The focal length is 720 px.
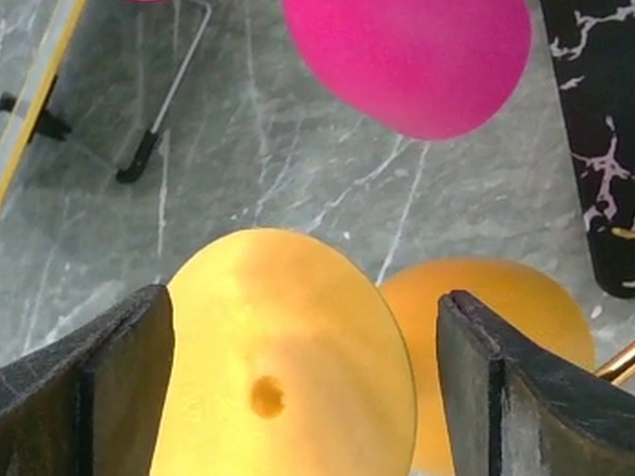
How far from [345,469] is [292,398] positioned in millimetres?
19

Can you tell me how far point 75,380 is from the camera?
9.6cm

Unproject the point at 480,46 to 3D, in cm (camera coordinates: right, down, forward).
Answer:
(6.3, -7.4, 27.2)

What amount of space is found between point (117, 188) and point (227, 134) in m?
0.11

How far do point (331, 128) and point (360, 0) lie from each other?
0.24 meters

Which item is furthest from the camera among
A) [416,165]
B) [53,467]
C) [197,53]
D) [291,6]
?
[197,53]

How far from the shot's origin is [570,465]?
0.223 ft

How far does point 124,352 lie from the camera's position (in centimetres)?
11.4

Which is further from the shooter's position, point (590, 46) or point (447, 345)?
point (590, 46)

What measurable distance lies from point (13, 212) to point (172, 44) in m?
0.22

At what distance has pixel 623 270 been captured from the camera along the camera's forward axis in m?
0.36

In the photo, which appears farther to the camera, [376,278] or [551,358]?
[376,278]

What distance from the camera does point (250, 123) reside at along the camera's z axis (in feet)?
1.70

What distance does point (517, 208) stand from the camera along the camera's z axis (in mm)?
415

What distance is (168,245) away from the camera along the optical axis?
54.6 cm

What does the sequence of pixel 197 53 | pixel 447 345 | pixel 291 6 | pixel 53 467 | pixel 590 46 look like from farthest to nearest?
1. pixel 197 53
2. pixel 590 46
3. pixel 291 6
4. pixel 447 345
5. pixel 53 467

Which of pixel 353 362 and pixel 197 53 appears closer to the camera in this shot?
pixel 353 362

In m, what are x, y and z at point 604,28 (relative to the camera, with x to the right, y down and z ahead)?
(0.156, -0.114, 0.381)

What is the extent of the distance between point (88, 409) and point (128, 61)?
0.54 metres

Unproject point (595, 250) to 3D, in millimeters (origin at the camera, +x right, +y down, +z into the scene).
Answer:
(146, 7, 373)

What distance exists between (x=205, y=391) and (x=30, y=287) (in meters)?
0.51

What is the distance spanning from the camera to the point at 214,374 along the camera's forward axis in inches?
6.40

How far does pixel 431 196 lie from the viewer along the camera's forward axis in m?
0.44
